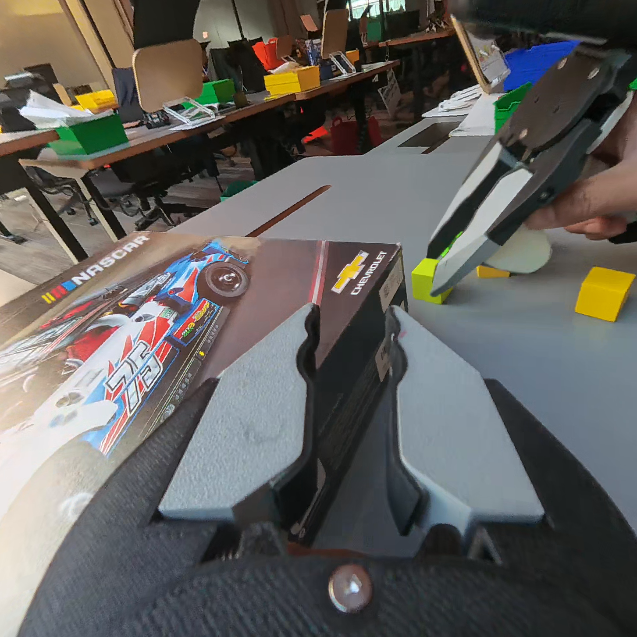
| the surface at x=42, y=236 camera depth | 3.414 meters |
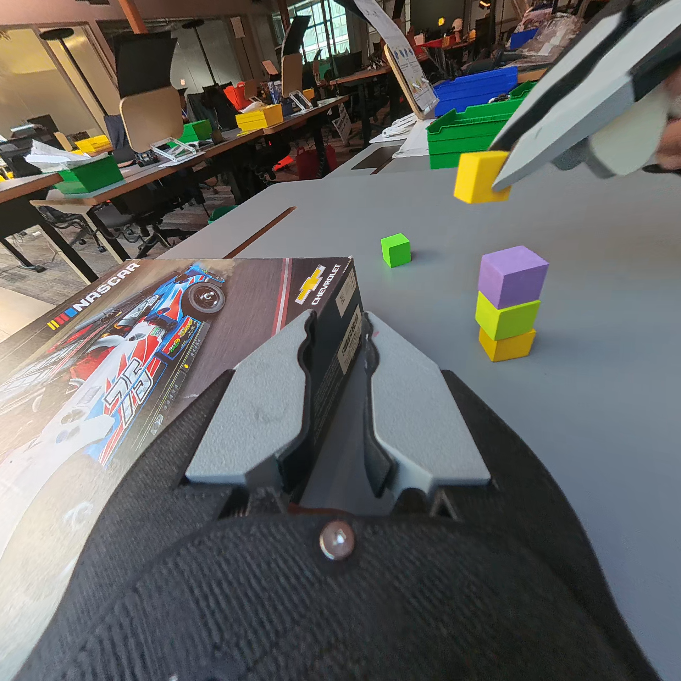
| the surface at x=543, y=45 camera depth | 1.294 meters |
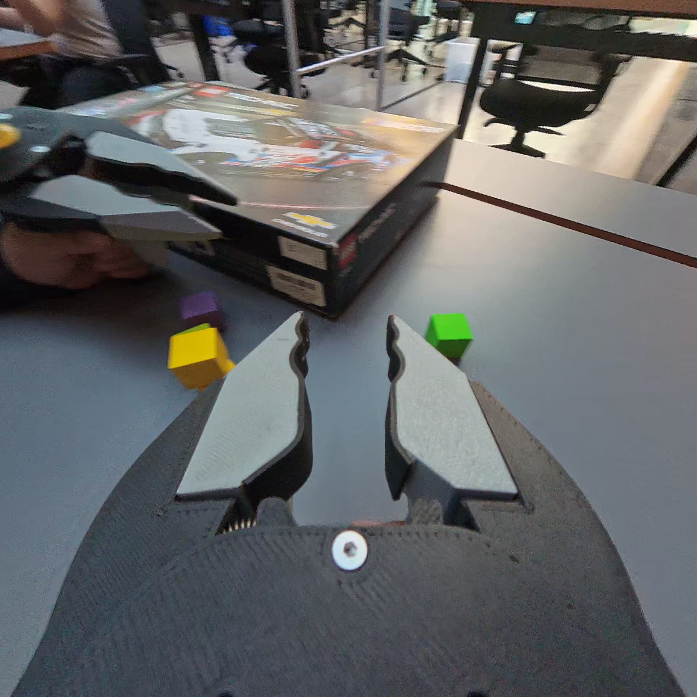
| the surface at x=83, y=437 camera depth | 0.194 meters |
